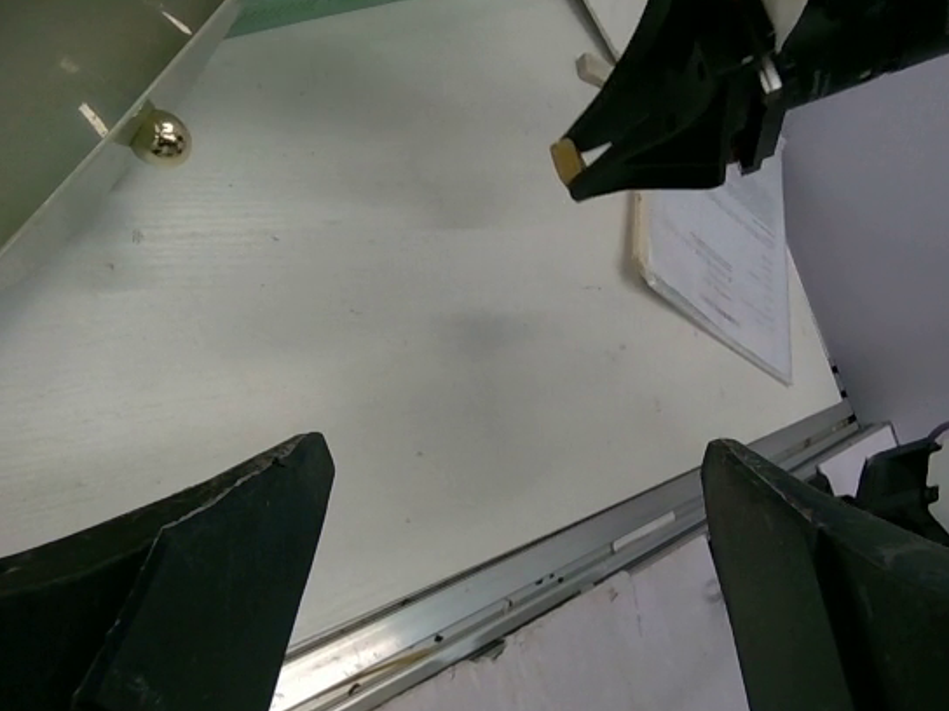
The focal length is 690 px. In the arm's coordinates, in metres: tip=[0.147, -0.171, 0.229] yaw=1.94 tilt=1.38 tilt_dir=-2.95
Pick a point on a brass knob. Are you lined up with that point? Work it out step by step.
Brass knob: at (161, 142)
Spot straight below the gripper: (202, 563)
Gap right in the picture ~ -0.065 m
Gap up in the picture ~ 0.150 m
Picture right, in the arm's axes = (cos(yaw), sin(yaw)) = (cos(1.94), sin(1.94)) = (-0.361, 0.933)
Picture up, in the arm's axes = (-sin(yaw), cos(yaw)) = (-0.933, -0.361)
Move = gap right * picture right + gap up * picture up = -0.065 * (-0.361, 0.933) + 0.150 * (-0.933, -0.361) = (-0.116, -0.115) m
Target = tip + move = (0.147, -0.171) + (-0.116, -0.115) = (0.031, -0.286) m
Length of the move = sqrt((-0.116)**2 + (-0.115)**2) = 0.163 m
Lined up (within 0.02 m)? 0.163 >= 0.02, so no
